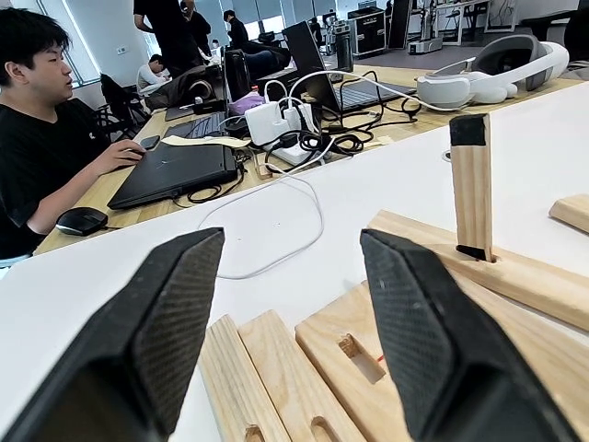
Question: Find which of the surface at (513, 47) and the surface at (24, 120) lies farther from the camera.
Answer: the surface at (24, 120)

Question: Would the surface at (322, 173) be more than 20 centimeters from the camera in this shot? Reply YES or NO.
Answer: YES

Question: Which has the lower depth value, the surface at (491, 282) or the surface at (300, 190)?
Answer: the surface at (491, 282)

